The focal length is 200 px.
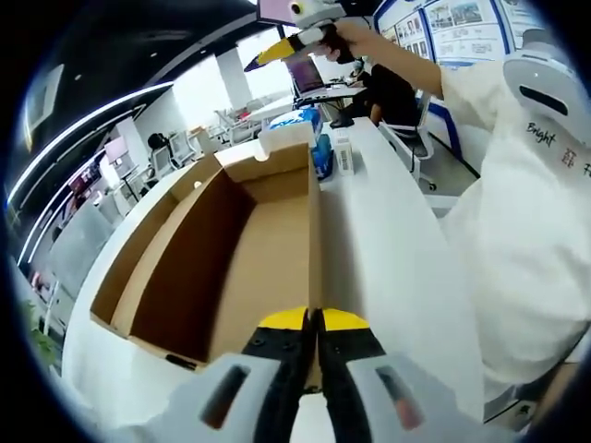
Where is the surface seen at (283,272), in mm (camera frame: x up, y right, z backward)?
(-56, -31, -215)

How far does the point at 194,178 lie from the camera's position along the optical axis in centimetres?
31.5

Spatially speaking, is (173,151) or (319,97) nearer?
(319,97)

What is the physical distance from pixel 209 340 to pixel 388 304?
0.192 metres

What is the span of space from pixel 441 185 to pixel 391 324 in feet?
5.044

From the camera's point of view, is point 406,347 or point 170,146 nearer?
point 406,347

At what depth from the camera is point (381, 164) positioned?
35.8 centimetres

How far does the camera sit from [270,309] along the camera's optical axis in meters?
0.183

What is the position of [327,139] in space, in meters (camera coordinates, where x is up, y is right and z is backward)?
(0.182, 0.038, -0.391)

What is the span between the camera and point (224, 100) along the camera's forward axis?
146.02 inches

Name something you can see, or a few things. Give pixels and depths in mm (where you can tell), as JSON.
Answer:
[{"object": "white shirt", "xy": [526, 231]}, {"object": "white table", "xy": [388, 249], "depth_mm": 210}, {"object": "open brown cardboard shoe box", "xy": [222, 268], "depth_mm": 240}]

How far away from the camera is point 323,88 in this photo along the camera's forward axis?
2.841 ft

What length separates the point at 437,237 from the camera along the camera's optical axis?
20.2 cm

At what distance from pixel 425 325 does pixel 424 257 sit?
7.9cm

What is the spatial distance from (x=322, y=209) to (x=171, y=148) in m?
3.449

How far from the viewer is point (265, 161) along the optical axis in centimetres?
28.8

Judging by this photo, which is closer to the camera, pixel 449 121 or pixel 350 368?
pixel 350 368

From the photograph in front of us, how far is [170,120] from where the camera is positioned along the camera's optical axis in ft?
12.041
